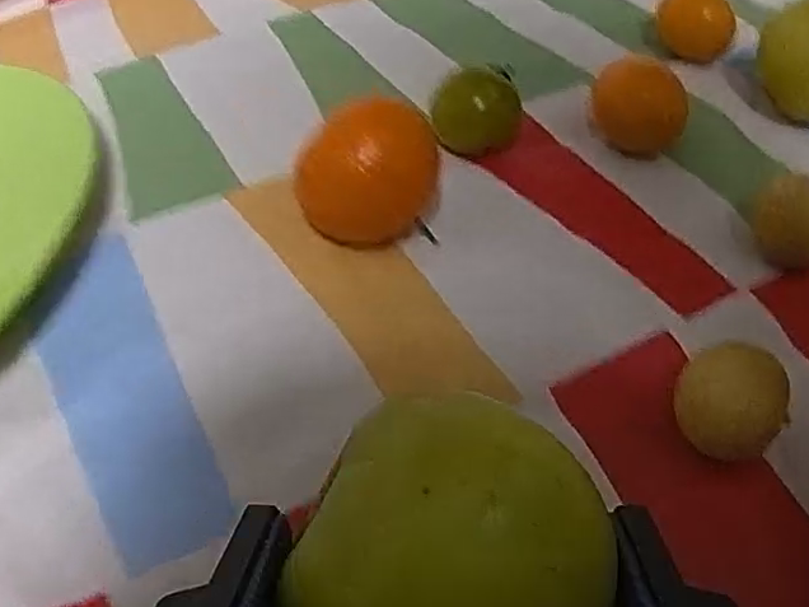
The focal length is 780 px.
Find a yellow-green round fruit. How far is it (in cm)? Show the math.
Position in the image: (732, 398)
Edges: (732, 342), (732, 461)
Size in pixels = 461 - 342 = 119 px
Real size ≈ 2.6 cm
Depth = focal length · real size / size in pixels = 780 · 2.6 / 119 = 17.0 cm
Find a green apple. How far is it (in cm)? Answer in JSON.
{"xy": [449, 582], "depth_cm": 9.0}
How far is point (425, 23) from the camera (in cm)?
31.9
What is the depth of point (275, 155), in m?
0.248
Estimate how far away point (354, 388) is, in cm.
18.2
